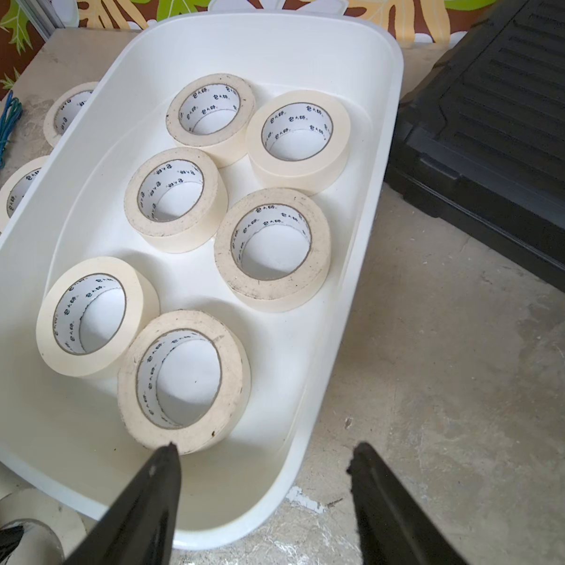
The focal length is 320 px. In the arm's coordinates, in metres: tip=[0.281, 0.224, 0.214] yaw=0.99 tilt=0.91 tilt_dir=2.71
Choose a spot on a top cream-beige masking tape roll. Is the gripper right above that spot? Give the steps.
Top cream-beige masking tape roll: pixel (176, 195)
Where the gripper would land: (295, 451)
Error right in the picture ≈ -0.148 m
Error up in the picture ≈ 0.267 m
Picture right, in the arm's axes = (cos(yaw), sin(yaw)) = (cos(0.99), sin(0.99)) = (0.549, 0.836)
Picture up, in the arm's axes = (-sin(yaw), cos(yaw)) = (-0.836, 0.549)
Move = error right · picture right + error up · picture up = -0.148 · (0.549, 0.836) + 0.267 · (-0.836, 0.549) = (-0.304, 0.023) m
New position = tip + move = (0.281, 0.224) + (-0.304, 0.023) = (-0.023, 0.247) m
Distance to move = √((-0.304)² + 0.023²) = 0.305 m
Lined up (within 0.02 m)? 0.305 ≥ 0.02, so no
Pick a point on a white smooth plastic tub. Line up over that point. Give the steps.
White smooth plastic tub: pixel (44, 418)
Where the gripper would land: (295, 451)
Error right in the picture ≈ -0.231 m
Error up in the picture ≈ 0.020 m
Picture right, in the arm's axes = (cos(yaw), sin(yaw)) = (cos(0.99), sin(0.99)) = (0.549, 0.836)
Picture up, in the arm's axes = (-sin(yaw), cos(yaw)) = (-0.836, 0.549)
Move = error right · picture right + error up · picture up = -0.231 · (0.549, 0.836) + 0.020 · (-0.836, 0.549) = (-0.144, -0.182) m
New position = tip + move = (0.281, 0.224) + (-0.144, -0.182) = (0.137, 0.042) m
Distance to move = √((-0.144)² + (-0.182)²) = 0.232 m
Lined up before the move (within 0.02 m)? 0.232 ≥ 0.02, so no
